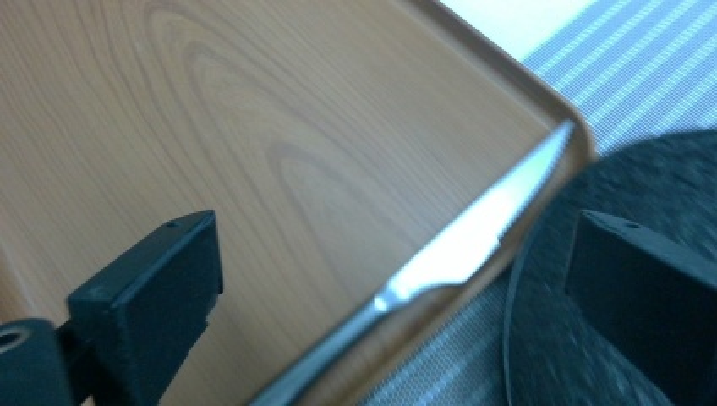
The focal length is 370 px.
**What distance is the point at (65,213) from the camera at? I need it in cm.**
18.4 cm.

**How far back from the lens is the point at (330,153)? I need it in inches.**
7.4 in.

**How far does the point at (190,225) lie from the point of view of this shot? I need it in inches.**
3.2 in.

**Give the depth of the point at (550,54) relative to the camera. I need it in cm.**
20.7 cm.

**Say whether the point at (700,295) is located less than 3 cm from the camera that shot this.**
No.

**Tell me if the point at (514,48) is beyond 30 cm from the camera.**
No.

